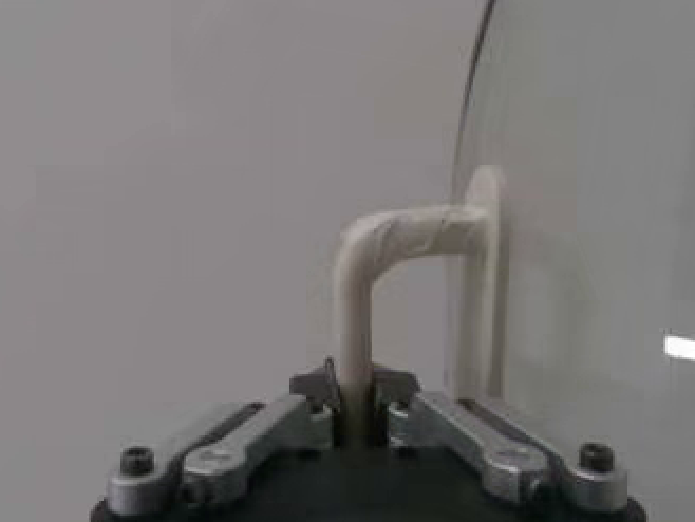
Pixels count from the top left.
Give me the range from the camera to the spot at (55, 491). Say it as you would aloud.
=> fifty-one centimetres
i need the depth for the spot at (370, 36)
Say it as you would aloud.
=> forty-nine centimetres
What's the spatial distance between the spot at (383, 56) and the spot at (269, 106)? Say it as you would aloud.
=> nine centimetres
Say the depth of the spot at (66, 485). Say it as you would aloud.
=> fifty-one centimetres
